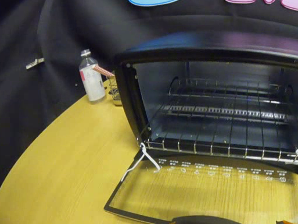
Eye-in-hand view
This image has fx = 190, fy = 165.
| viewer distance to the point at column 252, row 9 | 54.4 centimeters |
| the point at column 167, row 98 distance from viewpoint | 37.9 centimeters |
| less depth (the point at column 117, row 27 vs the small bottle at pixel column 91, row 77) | the small bottle at pixel column 91, row 77 |
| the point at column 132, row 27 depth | 74.4 centimeters |
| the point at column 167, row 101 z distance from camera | 37.7 centimeters |
